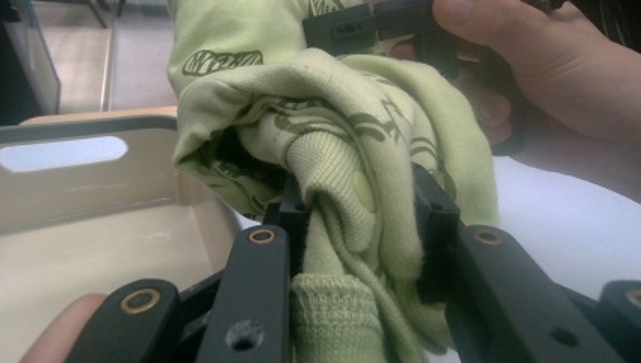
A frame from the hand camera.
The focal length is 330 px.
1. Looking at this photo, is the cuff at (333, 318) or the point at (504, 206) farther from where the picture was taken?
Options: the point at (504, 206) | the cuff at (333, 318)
the point at (504, 206)
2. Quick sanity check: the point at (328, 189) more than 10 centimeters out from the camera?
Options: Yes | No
No
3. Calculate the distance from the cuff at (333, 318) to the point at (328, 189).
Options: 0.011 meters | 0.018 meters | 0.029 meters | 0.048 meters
0.029 meters
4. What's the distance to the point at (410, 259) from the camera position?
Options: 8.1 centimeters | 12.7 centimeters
8.1 centimeters
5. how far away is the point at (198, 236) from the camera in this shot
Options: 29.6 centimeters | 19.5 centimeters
29.6 centimeters
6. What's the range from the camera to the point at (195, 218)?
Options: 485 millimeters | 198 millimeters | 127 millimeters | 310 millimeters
310 millimeters
